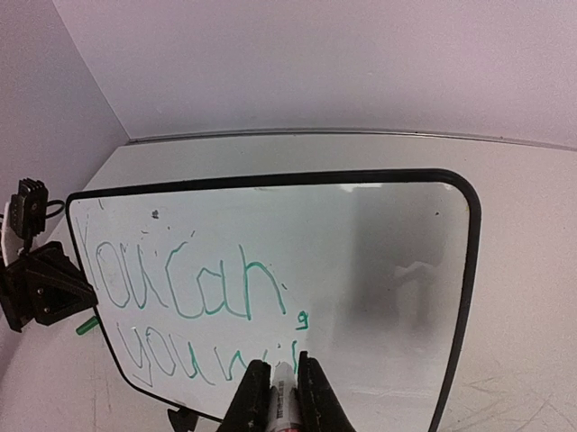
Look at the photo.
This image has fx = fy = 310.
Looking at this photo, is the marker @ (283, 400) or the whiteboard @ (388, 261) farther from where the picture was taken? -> whiteboard
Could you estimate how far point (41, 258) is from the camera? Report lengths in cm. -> 24.8
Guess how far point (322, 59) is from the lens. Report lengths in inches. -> 17.4
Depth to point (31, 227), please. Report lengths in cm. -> 23.3
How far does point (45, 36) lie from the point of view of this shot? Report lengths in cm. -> 45.7
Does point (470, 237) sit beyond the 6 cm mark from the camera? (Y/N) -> Y.
